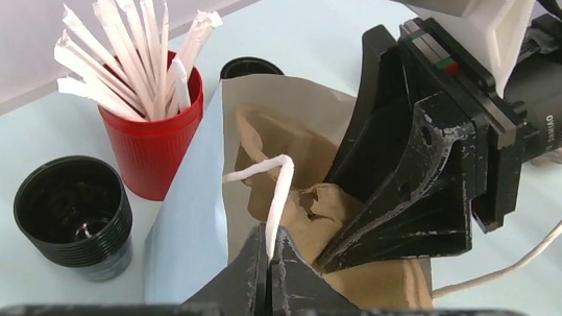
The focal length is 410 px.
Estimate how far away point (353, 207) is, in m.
0.224
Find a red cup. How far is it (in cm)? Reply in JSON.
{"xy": [150, 148], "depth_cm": 41.7}
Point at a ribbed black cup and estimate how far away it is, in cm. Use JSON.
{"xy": [72, 208], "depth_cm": 40.8}
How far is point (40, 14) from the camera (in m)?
0.509
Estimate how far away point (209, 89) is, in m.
0.615
